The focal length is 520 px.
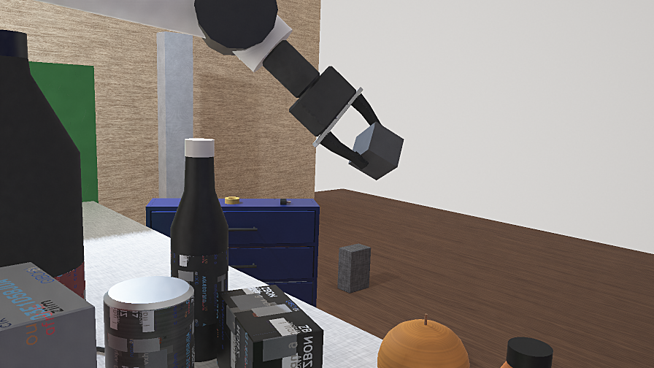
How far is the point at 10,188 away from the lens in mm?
312

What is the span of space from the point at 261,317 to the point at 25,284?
24.1cm

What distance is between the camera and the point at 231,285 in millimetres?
773

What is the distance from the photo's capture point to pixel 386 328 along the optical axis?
265.8 centimetres

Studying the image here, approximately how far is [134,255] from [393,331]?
1.890 feet

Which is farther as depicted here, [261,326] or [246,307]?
[246,307]

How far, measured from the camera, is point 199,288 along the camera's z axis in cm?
53.2

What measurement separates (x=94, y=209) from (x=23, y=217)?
99.4cm

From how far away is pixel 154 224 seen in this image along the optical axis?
6.258 ft

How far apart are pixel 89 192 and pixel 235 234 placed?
707mm

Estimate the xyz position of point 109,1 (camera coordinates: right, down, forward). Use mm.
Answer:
(-257, -216, 612)

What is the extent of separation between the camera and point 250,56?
670 millimetres

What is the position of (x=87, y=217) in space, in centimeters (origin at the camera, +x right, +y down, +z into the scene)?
(-53.5, 7.6, 115.8)

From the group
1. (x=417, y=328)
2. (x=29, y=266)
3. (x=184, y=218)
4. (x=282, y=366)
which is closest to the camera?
(x=29, y=266)

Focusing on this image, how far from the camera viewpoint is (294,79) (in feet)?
2.25

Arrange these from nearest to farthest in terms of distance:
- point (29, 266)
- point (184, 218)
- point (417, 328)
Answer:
point (29, 266)
point (417, 328)
point (184, 218)

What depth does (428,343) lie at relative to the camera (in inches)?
17.70

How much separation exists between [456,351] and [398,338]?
5.1 centimetres

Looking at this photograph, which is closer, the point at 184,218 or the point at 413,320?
the point at 413,320

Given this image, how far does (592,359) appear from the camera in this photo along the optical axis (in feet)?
7.90

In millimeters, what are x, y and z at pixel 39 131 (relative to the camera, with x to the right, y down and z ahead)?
(-182, -33, 328)

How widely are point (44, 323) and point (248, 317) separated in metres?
0.26

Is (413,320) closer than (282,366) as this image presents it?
No
